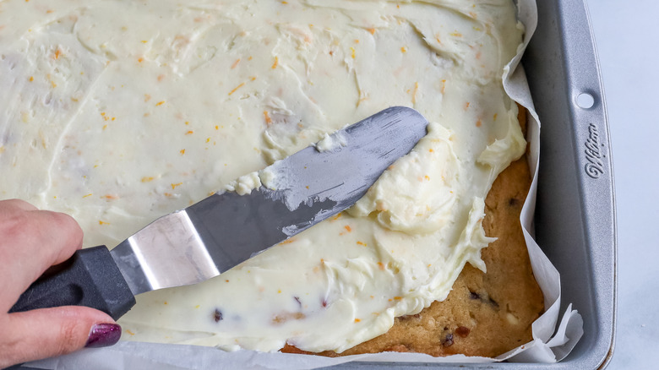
camera depth of the black spatula handle (millimeters) = 377
d(the offset spatula at (x=232, y=221), the black spatula handle at (x=82, y=285)) (millimeters) = 79
the point at (x=155, y=144) observed depth (millimeters) = 443
3D dist the point at (x=155, y=144) to the point at (x=397, y=165) (millimeters) = 127
the offset spatula distance from viewpoint (millimeters) = 415
range the point at (x=138, y=61) to the point at (x=369, y=201) (millimeters) = 149
the point at (x=138, y=61) depth (from camera) (millimeters) = 458
